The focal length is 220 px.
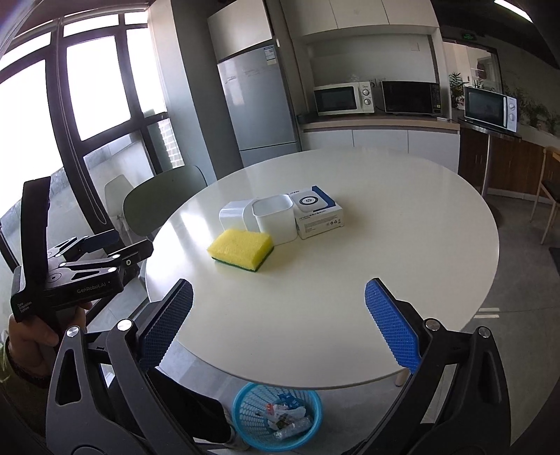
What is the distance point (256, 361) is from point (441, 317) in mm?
198

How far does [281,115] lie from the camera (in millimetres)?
1407

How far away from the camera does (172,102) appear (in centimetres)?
149.8

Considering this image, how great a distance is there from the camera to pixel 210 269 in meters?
0.322

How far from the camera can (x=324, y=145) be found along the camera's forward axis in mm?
1503

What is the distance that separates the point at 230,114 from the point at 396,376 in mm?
1928

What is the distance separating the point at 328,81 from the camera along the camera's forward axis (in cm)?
160.9

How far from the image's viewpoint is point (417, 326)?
0.065 meters

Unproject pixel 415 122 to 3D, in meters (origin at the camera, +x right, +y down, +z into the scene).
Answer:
(0.890, -0.636, 1.084)

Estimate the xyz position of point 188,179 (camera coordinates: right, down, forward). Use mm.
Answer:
(-478, -217, 1050)

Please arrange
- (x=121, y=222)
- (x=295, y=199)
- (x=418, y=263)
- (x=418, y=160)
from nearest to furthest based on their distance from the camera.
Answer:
1. (x=418, y=263)
2. (x=295, y=199)
3. (x=418, y=160)
4. (x=121, y=222)

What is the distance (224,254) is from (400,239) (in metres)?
0.261

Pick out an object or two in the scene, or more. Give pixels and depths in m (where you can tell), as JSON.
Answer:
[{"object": "blue mesh waste basket", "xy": [278, 417]}, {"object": "white-and-blue box", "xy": [320, 214], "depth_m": 0.325}, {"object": "round white table", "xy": [420, 280], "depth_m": 0.212}, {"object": "yellow sponge", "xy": [242, 249], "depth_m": 0.301}, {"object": "green chair", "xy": [161, 203], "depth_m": 1.041}]

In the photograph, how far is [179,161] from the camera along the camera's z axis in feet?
6.074

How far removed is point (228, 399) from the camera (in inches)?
26.27

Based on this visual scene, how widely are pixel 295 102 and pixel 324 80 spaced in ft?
1.702

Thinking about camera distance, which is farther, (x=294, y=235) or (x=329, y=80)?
(x=329, y=80)

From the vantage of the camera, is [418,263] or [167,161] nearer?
[418,263]
